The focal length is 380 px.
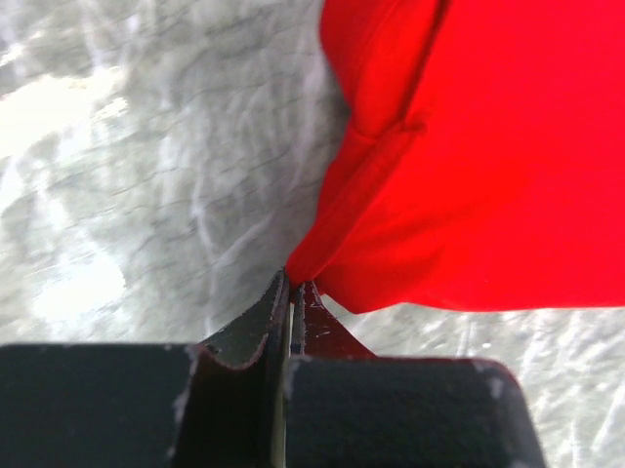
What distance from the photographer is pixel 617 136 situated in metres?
0.170

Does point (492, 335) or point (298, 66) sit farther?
point (492, 335)

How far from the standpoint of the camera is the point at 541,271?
0.181m

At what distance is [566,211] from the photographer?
0.175 m

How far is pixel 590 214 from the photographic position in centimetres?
18.0

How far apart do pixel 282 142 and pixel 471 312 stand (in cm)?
13.3

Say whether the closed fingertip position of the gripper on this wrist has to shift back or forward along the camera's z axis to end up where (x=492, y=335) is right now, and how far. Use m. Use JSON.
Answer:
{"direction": "forward", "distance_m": 0.060}

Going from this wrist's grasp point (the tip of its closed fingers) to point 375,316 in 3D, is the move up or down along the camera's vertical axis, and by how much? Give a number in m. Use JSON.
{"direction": "down", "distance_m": 0.020}

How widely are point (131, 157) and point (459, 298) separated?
0.147 meters

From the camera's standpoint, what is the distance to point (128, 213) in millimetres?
130

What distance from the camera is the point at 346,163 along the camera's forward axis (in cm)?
14.2

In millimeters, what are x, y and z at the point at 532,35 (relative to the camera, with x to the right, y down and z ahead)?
(84, -76, 142)

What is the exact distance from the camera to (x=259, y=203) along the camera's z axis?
143 millimetres

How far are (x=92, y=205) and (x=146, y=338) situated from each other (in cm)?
5.5

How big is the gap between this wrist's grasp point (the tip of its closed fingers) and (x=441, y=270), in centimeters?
6.2

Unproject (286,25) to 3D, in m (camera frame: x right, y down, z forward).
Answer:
(-0.008, -0.070, 0.127)

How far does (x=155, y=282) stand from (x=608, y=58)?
0.202 m

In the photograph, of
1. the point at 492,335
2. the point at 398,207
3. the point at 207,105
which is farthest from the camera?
the point at 492,335

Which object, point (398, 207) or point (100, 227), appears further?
point (398, 207)

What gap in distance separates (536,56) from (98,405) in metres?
0.176

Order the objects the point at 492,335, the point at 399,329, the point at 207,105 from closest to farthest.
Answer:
the point at 207,105
the point at 399,329
the point at 492,335

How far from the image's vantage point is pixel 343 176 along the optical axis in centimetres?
14.2

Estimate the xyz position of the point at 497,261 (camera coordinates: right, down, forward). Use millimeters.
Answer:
(84, 11, 172)

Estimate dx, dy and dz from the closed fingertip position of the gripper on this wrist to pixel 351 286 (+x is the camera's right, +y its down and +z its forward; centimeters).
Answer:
(2.2, 0.2, 0.6)

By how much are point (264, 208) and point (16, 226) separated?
80 mm

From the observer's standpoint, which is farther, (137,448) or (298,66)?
(298,66)

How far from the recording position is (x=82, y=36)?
110 mm
